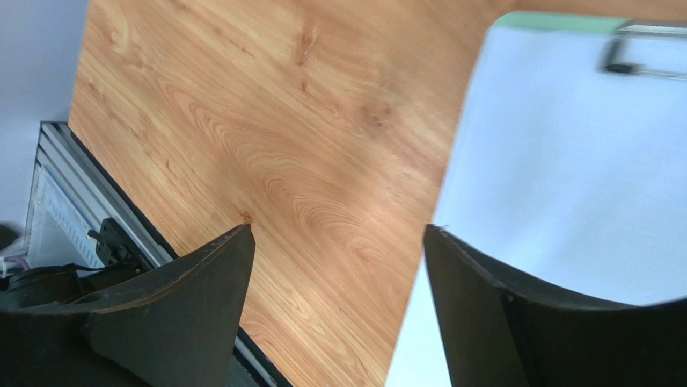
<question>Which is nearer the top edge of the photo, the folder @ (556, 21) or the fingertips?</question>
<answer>the folder @ (556, 21)</answer>
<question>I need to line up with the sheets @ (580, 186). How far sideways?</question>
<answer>0.141 meters to the right</answer>
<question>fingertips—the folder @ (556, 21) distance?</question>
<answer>0.172 meters</answer>
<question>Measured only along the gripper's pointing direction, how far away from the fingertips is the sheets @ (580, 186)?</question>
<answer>0.048 meters</answer>
